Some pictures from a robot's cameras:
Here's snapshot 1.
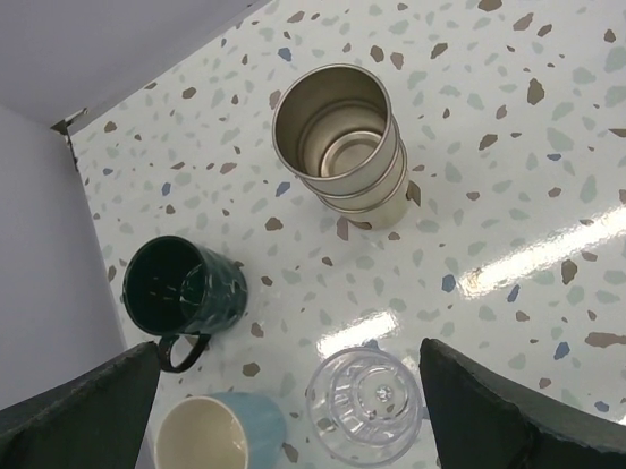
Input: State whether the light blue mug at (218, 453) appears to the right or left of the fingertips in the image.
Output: left
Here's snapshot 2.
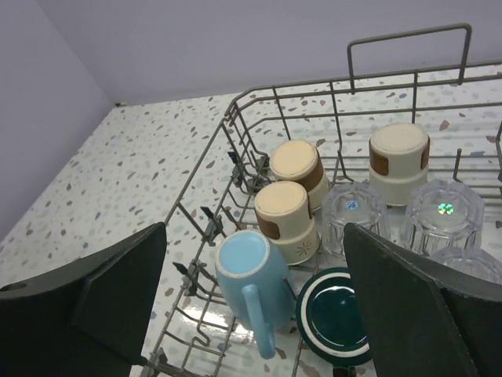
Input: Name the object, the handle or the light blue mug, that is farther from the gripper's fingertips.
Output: the handle
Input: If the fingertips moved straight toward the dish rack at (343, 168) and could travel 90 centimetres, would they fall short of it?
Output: no
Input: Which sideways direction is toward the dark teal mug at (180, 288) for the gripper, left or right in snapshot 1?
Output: left
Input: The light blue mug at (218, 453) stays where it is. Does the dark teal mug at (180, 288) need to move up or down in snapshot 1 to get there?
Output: down
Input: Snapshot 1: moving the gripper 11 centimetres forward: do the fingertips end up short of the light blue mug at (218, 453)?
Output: no
